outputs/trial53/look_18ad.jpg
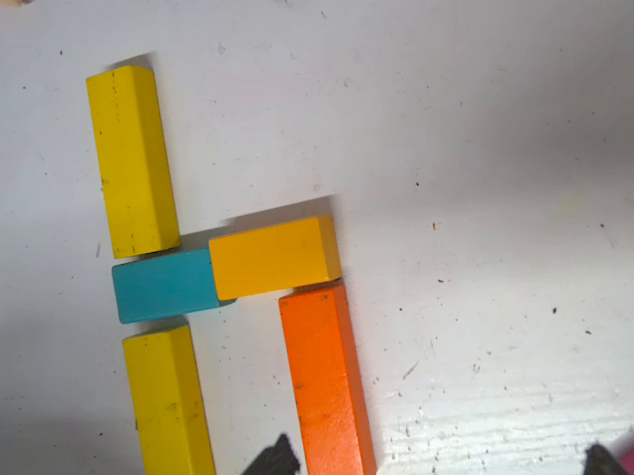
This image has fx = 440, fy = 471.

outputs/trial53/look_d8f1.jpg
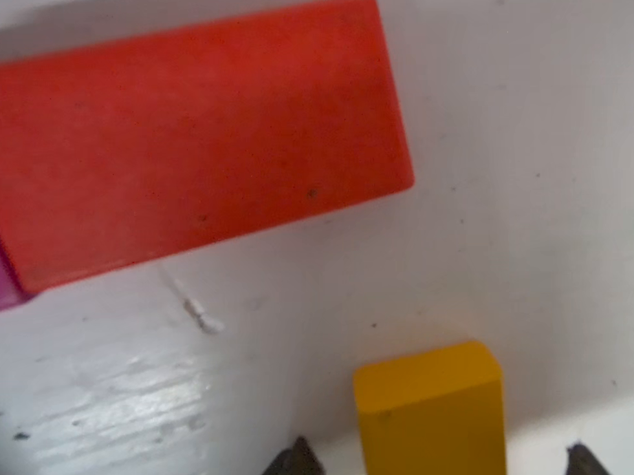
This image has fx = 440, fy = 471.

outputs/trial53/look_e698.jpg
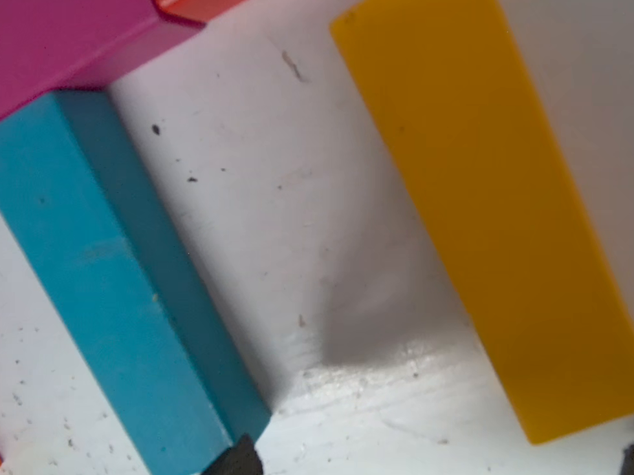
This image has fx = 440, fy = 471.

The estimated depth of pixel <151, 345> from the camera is 115 mm.
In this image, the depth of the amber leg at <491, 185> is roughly 75 mm.
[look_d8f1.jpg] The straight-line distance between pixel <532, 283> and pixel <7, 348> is 99 mm.
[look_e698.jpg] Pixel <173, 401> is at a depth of 118 mm.
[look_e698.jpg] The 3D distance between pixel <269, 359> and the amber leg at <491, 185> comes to 75 mm.
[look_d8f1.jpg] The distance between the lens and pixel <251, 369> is 94 mm.
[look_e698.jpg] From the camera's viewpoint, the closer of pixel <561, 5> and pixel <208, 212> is pixel <561, 5>.
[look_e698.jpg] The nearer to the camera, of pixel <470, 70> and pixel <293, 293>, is pixel <470, 70>.
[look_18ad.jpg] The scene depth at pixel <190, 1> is 244 mm.
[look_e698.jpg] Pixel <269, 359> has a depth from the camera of 123 mm.
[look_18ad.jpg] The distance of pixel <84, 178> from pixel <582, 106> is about 263 mm.
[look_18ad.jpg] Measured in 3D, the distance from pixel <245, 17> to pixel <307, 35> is 35 mm.
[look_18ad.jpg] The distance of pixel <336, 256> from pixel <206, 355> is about 90 mm.
